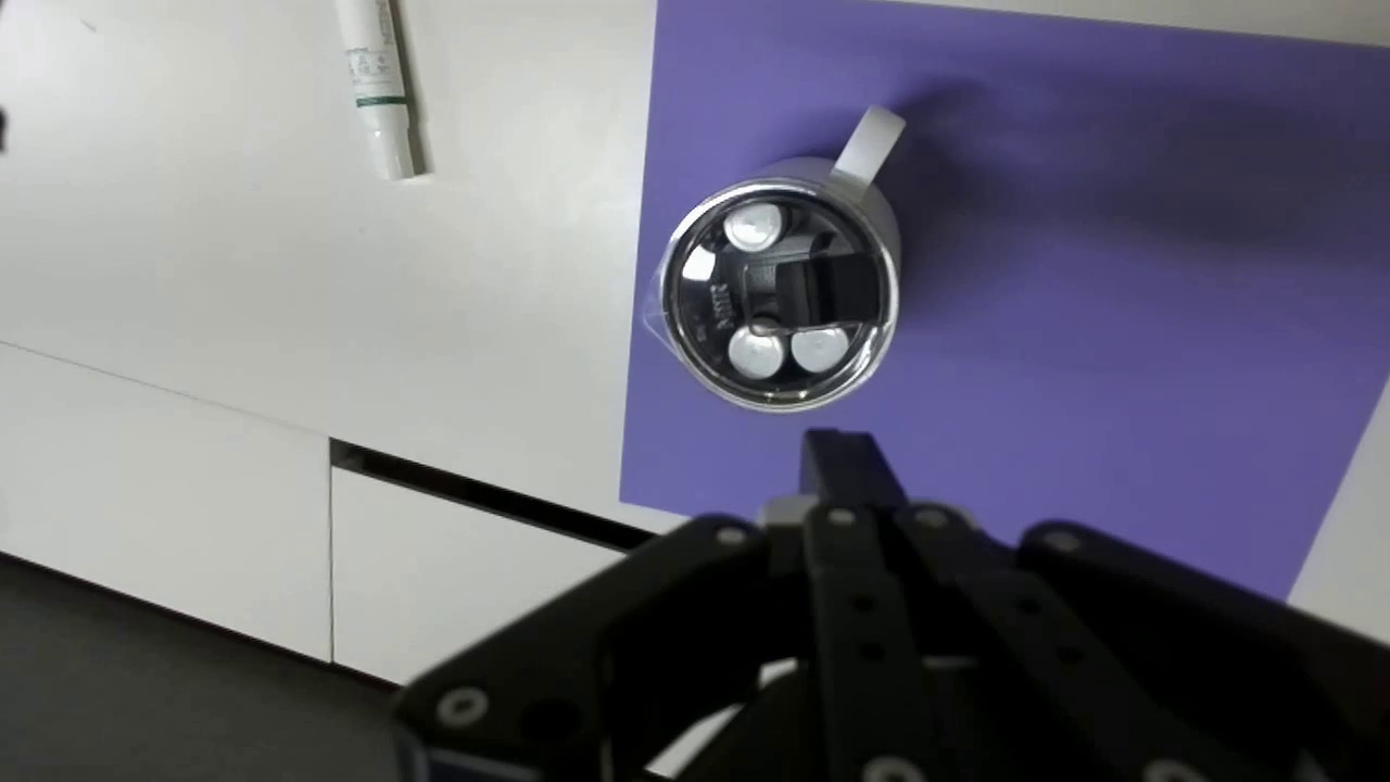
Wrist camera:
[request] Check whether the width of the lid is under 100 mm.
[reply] Yep
